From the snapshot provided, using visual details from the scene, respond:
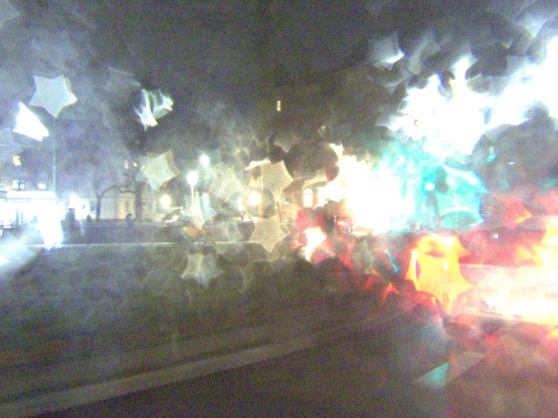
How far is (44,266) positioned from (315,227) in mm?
15367

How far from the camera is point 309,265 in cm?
816

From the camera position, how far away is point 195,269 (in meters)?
7.53

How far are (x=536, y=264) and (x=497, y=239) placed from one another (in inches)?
20.7

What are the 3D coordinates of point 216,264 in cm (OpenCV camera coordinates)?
(-111, 93, 724)

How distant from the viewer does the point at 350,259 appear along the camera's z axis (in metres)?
7.87

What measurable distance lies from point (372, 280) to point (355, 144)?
39.9 m

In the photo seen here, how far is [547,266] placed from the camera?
4.42 meters

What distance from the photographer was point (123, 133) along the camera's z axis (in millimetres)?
36868

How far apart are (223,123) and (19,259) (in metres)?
4.90

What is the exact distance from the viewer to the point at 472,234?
5.17 metres

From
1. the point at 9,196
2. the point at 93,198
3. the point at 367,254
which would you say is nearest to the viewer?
the point at 367,254

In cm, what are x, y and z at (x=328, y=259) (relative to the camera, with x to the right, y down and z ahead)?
(90, 91, 793)

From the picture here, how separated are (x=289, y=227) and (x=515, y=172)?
3706 cm

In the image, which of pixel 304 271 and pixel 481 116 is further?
pixel 481 116

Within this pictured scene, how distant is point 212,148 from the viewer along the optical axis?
128 ft

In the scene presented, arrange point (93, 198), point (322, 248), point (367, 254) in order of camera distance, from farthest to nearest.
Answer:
point (93, 198) > point (322, 248) > point (367, 254)

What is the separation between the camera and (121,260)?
7206mm

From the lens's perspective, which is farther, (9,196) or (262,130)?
(9,196)

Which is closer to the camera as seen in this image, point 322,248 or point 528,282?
point 528,282

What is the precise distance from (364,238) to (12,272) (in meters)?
7.09

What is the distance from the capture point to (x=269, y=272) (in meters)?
7.08

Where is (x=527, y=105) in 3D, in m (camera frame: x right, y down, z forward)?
(27.79, -11.35, 50.14)
